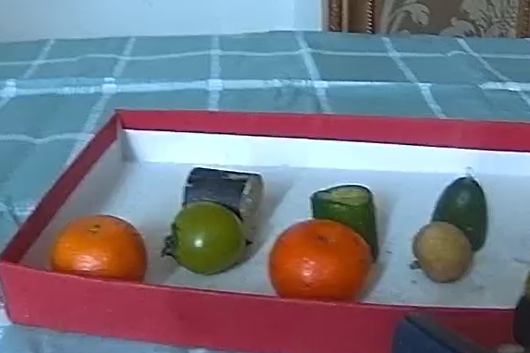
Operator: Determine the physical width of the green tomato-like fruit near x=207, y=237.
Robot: The green tomato-like fruit near x=207, y=237: about 35 millimetres.
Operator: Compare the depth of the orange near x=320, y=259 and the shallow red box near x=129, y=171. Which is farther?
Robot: The shallow red box is more distant.
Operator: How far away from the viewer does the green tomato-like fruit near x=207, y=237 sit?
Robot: The camera is 310 millimetres from the green tomato-like fruit near x=207, y=237.
